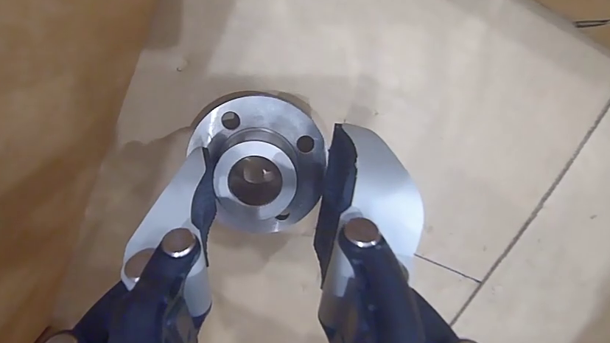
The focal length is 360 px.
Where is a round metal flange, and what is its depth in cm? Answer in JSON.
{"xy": [267, 149], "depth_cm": 11.9}
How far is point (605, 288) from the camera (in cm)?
15.5
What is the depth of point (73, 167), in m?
0.120
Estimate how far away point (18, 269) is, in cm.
11.1
